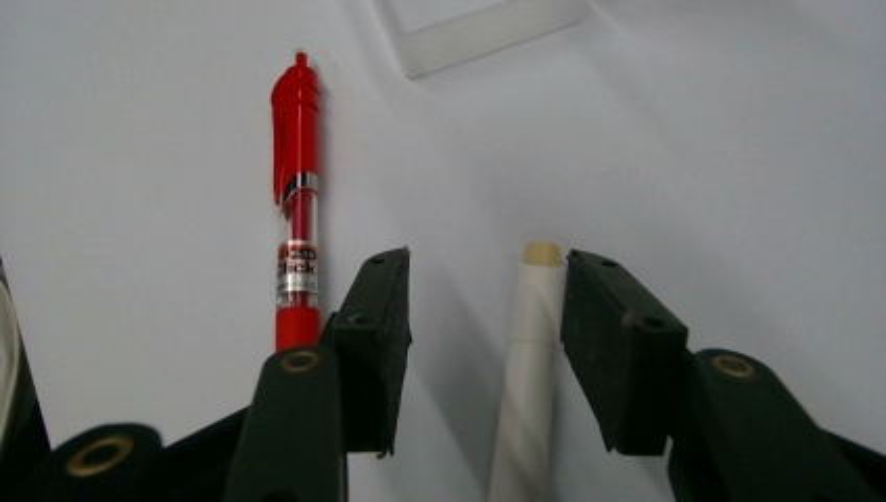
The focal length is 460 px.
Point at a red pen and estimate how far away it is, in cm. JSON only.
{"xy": [297, 90], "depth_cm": 15.2}
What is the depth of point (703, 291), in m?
0.13
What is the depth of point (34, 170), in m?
0.16
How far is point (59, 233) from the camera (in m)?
0.15
